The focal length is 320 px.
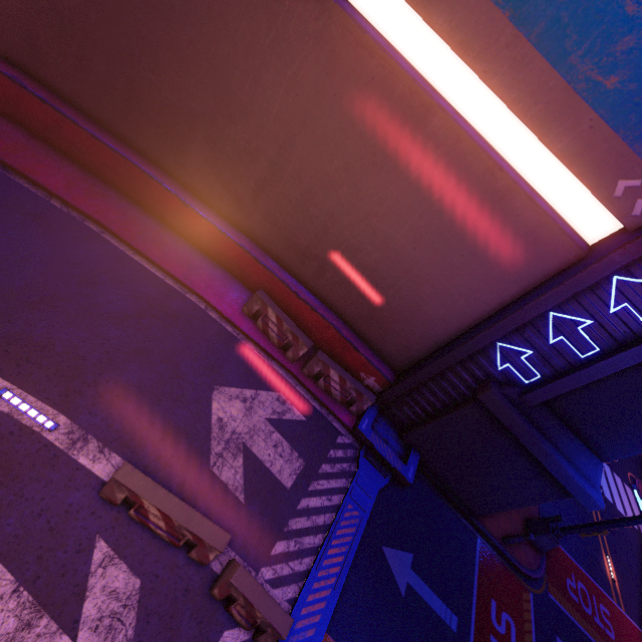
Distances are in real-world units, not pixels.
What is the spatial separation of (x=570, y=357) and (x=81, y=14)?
15137mm

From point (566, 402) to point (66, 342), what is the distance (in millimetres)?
12583

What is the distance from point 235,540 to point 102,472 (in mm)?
3071

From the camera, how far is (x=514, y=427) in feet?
29.2

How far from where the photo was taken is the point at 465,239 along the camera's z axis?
849 cm

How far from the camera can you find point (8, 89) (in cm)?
910

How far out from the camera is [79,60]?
882 cm

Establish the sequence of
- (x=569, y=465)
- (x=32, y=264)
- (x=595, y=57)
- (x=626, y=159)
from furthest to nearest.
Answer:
(x=569, y=465)
(x=32, y=264)
(x=626, y=159)
(x=595, y=57)

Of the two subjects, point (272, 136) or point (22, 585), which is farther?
point (272, 136)

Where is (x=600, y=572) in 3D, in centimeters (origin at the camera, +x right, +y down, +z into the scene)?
(1237, 1113, 1422)

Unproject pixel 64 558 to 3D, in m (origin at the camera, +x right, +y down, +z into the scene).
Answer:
(-4.31, 3.99, 5.40)

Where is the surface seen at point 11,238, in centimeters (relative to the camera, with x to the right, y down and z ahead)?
(-756, -202, 784)

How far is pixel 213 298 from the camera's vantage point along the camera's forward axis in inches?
402

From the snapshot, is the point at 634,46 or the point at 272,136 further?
the point at 272,136

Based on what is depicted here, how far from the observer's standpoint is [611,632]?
12.4m

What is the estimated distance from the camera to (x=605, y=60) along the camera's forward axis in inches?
215

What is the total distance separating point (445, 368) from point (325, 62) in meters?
8.58

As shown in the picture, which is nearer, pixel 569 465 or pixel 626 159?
pixel 626 159

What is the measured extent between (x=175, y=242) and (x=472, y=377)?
1035cm

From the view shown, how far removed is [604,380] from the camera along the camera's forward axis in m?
8.05

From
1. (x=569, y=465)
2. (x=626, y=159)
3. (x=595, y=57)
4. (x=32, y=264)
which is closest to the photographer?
(x=595, y=57)

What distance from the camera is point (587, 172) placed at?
21.7ft

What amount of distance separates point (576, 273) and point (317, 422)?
7.72 m
